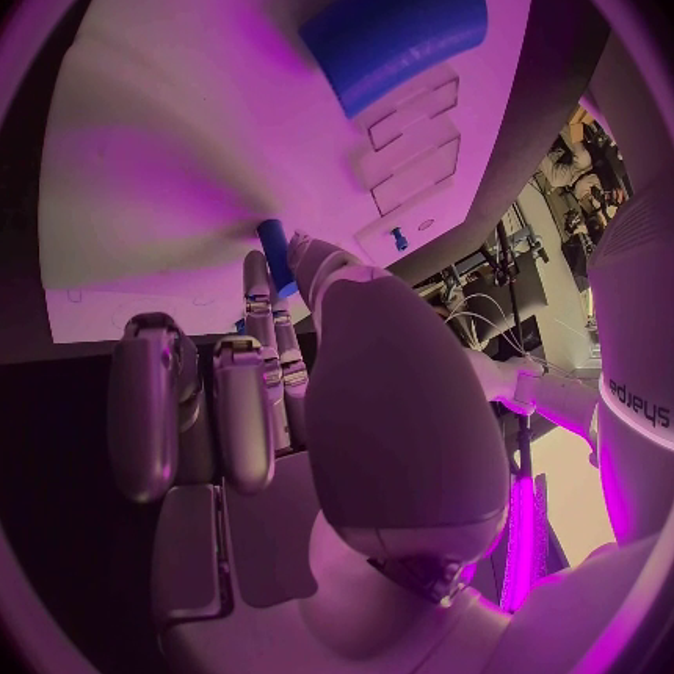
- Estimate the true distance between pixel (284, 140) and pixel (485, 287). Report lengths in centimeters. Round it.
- 164 cm
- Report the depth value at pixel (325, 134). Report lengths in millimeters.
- 91 mm
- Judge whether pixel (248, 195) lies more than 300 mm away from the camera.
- no
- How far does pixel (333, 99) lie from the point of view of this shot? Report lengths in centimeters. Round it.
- 7 cm
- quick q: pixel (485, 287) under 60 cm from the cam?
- no
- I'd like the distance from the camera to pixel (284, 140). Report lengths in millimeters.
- 85 mm
